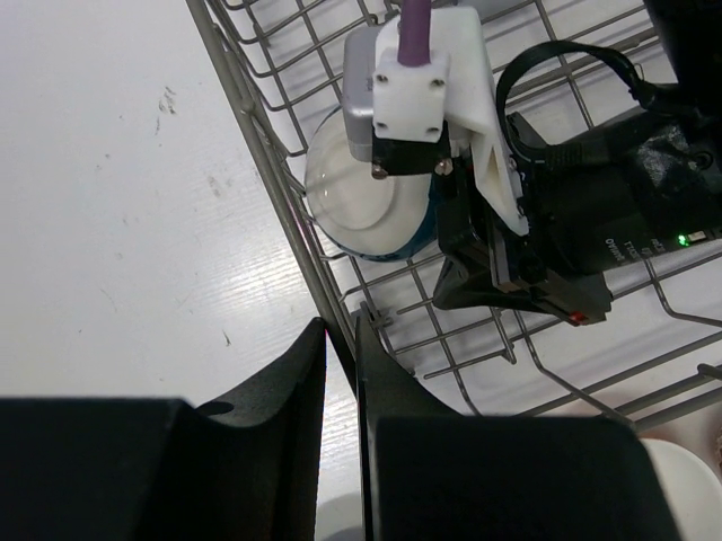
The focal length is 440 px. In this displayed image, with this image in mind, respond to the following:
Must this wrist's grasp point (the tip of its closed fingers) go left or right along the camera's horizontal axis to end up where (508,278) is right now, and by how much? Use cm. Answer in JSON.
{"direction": "right", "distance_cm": 5.8}

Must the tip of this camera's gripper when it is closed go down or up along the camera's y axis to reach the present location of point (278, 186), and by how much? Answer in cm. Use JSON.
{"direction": "up", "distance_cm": 4.7}

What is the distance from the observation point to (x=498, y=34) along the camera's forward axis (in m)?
0.37

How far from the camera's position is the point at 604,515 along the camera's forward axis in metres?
0.03

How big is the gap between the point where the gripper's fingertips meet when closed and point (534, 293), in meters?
0.10

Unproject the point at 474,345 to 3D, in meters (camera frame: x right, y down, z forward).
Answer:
(0.099, 0.062, 0.379)

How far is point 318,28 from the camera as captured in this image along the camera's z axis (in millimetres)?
376

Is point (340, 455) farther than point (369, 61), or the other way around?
point (340, 455)

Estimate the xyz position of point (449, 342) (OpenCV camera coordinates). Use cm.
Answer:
(7.7, 5.9, 38.0)

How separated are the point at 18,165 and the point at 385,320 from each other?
361 mm

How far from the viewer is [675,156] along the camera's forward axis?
0.468ft

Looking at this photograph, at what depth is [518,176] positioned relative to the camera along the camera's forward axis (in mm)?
168

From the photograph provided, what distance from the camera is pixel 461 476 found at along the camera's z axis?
0.03 meters

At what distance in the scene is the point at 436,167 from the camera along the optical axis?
142 mm

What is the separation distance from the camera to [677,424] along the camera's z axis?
37.1cm

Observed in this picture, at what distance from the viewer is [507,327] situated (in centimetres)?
37.6

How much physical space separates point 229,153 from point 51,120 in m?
0.17

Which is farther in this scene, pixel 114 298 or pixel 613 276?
pixel 114 298

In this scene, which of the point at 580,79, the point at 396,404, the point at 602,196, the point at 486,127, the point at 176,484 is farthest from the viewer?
the point at 580,79

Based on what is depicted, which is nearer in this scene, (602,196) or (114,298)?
(602,196)

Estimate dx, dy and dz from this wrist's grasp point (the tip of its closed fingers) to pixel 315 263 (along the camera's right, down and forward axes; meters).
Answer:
(-0.009, -0.021, 0.004)

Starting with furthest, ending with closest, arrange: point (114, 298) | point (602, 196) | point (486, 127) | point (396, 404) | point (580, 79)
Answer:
point (114, 298) → point (580, 79) → point (602, 196) → point (486, 127) → point (396, 404)

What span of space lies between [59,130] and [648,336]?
0.55 metres

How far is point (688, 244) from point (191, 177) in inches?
14.27

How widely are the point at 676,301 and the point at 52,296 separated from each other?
0.55m

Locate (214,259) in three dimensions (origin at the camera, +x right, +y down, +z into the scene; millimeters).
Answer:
(-128, -12, 390)
